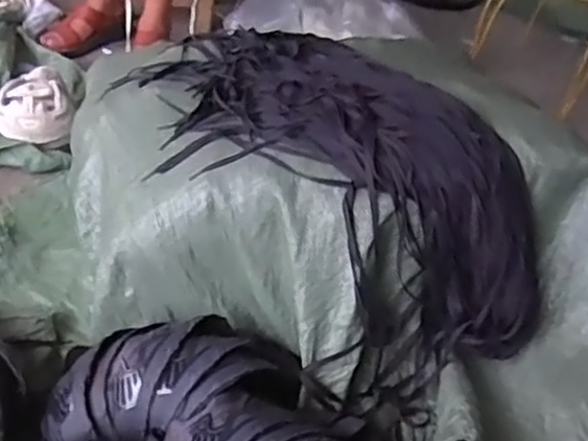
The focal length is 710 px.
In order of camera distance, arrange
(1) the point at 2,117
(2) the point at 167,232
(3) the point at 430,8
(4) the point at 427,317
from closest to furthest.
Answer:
(2) the point at 167,232 → (4) the point at 427,317 → (1) the point at 2,117 → (3) the point at 430,8

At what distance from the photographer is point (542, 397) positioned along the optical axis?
0.98 m

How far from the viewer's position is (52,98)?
50.89 inches

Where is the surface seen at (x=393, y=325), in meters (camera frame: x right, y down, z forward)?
(0.133, 0.141, 0.954)

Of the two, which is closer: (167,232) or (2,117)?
(167,232)

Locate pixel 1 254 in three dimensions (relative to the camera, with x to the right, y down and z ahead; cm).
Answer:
(-46.2, 5.4, 111.1)

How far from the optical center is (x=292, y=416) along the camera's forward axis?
0.80 meters

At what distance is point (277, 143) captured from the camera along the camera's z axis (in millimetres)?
907

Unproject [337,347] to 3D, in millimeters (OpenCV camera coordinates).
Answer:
(56, 161, 900)

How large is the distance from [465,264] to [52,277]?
2.059 feet

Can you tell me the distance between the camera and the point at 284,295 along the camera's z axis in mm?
928

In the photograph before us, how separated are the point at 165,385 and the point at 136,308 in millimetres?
181

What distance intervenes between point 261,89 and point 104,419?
1.562 feet

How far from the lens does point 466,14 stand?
2741 millimetres

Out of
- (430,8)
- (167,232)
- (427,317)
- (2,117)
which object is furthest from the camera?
(430,8)

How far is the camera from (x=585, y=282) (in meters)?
1.02

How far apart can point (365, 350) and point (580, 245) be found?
14.46 inches

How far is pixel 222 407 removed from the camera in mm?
768

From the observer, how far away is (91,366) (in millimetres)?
814

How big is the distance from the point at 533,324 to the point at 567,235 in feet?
0.47

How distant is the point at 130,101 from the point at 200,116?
10.9cm

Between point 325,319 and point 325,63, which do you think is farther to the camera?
point 325,63
